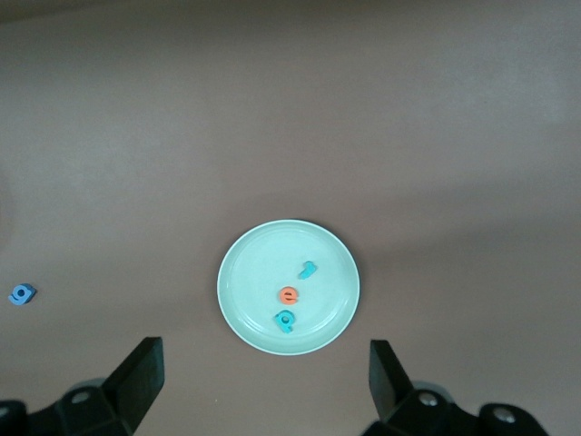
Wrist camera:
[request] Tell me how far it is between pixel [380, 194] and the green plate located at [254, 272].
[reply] roughly 21.0 cm
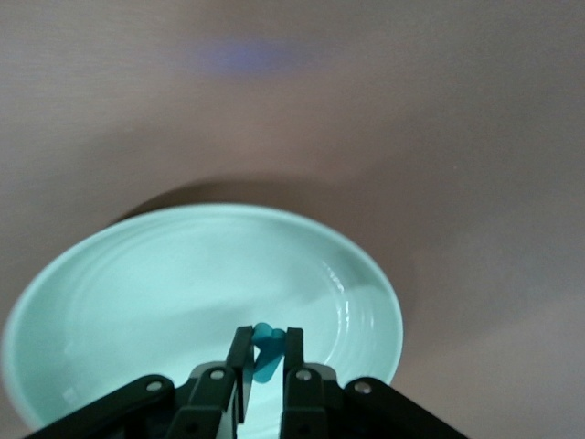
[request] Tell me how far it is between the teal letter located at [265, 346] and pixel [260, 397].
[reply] roughly 10.1 cm
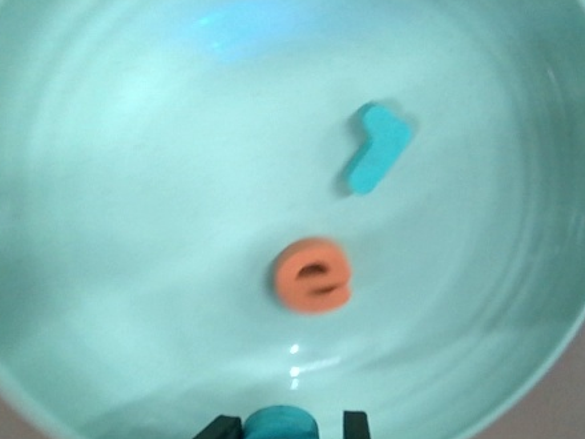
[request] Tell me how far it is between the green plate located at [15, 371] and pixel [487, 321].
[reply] roughly 15.9 cm
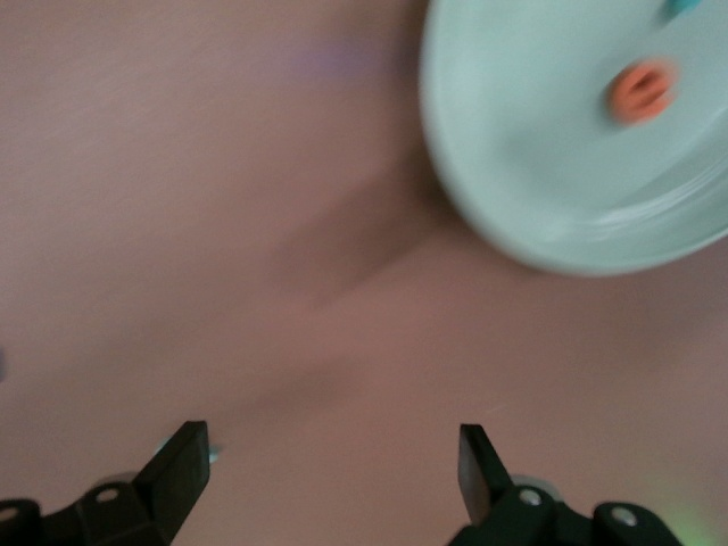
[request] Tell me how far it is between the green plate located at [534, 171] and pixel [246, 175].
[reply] roughly 14.3 cm
